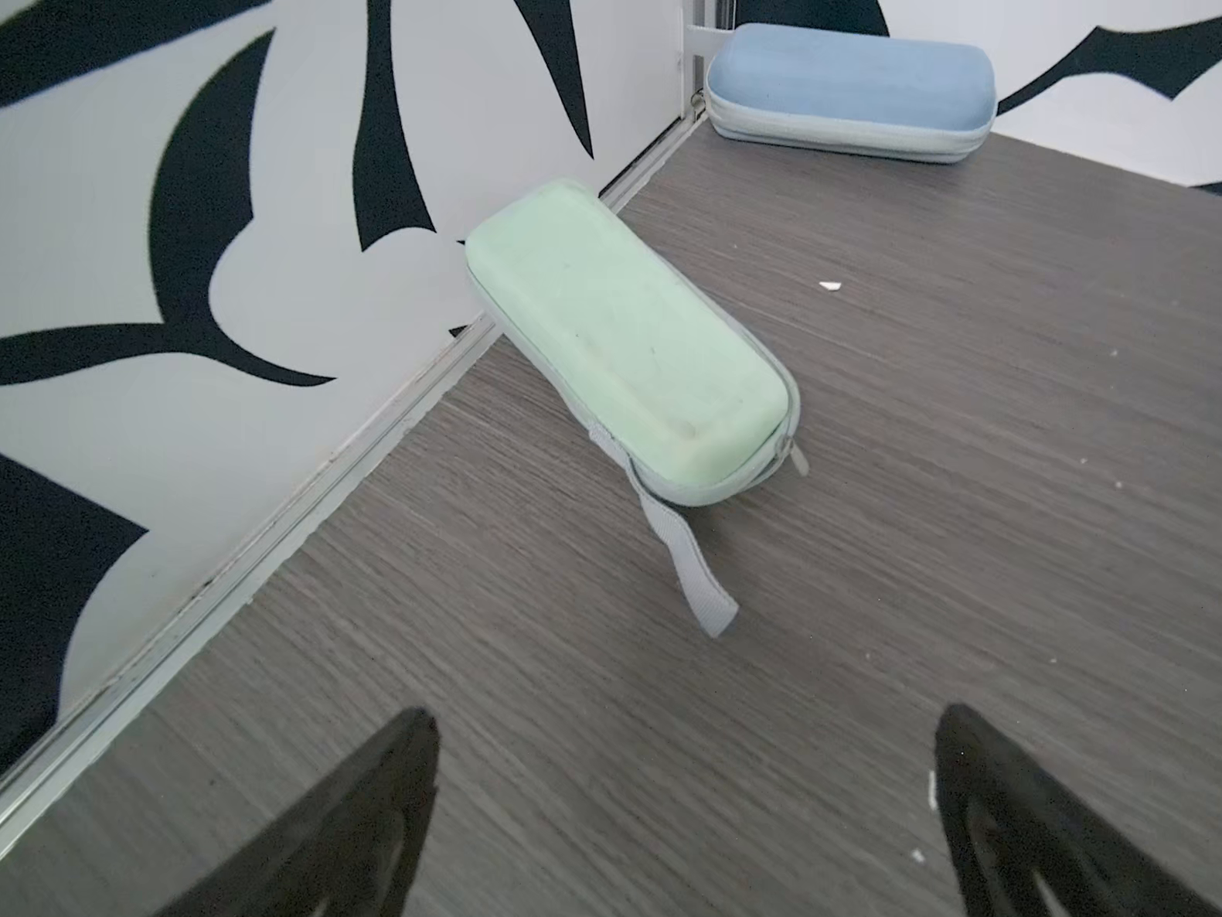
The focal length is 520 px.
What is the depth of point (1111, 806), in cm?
16.6
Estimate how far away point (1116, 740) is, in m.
0.176
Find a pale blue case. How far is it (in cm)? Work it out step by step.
Location: (808, 88)
Edge pixels: (707, 78), (995, 108)
Size in the image = sqrt((995 - 707)^2 + (108 - 78)^2) = 290 px
Real size ≈ 17.7 cm
Depth = focal length * real size / size in the image = 520 * 17.7 / 290 = 31.7 cm
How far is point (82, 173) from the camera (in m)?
0.172
